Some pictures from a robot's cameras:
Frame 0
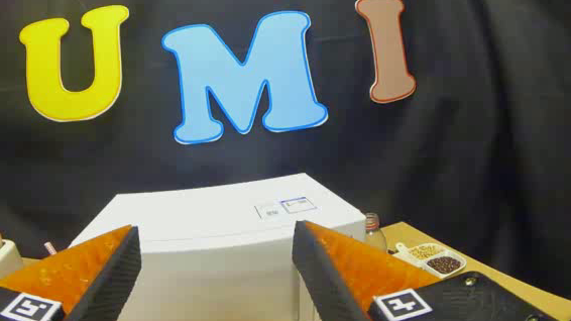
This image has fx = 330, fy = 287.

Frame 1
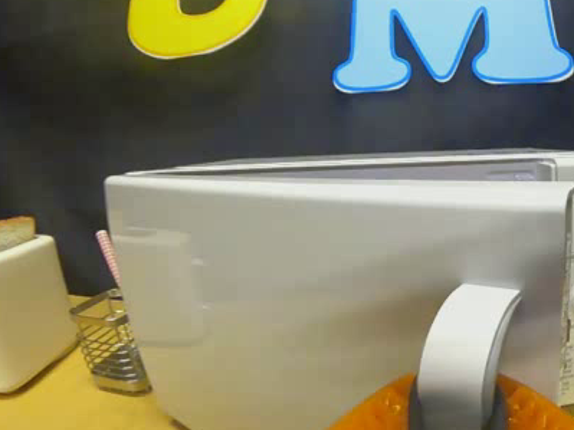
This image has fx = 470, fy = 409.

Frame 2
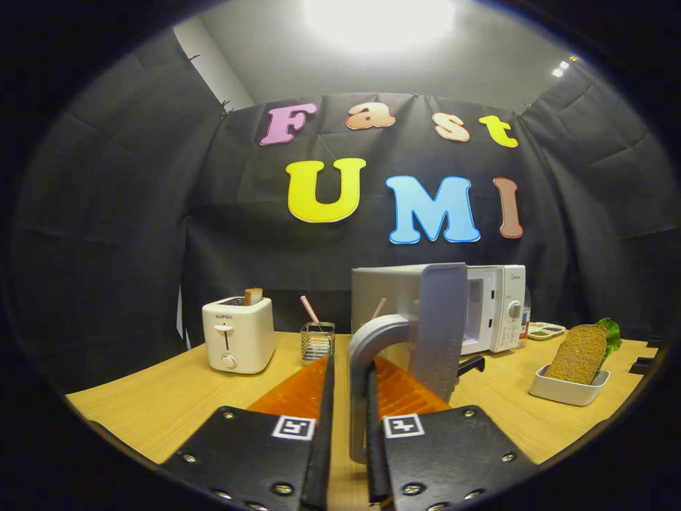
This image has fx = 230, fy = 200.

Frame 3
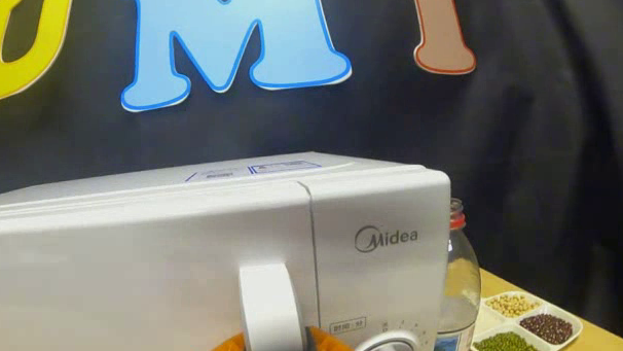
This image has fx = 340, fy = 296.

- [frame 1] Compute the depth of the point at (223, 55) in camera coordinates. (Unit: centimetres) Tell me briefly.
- Roughly 69.3 cm.
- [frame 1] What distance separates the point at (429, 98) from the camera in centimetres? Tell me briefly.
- Looks like 61.0 cm.
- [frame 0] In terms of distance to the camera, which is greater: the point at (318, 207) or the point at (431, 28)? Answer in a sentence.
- I think the point at (431, 28).
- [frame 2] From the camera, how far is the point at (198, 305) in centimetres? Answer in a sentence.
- It's roughly 80.0 cm from the lens.
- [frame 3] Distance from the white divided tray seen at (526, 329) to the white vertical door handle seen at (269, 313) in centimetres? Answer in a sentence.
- That's roughly 36.0 cm.
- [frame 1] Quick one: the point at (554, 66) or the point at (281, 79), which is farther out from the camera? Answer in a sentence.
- The point at (281, 79) is the farther one.
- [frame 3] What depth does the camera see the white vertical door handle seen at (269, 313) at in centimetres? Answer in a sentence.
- I'd estimate 10.9 cm.
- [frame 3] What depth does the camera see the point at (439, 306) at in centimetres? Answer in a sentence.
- I'd estimate 16.2 cm.
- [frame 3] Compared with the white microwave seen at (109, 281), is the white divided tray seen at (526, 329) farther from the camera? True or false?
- True
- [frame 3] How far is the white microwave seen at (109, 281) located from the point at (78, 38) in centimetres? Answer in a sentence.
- The distance is about 52.8 cm.
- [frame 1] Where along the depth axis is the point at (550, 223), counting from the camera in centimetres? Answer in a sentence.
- I'd estimate 11.1 cm.
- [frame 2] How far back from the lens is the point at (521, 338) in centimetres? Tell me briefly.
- 41.6 cm.
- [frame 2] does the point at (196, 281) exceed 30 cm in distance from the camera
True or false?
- True
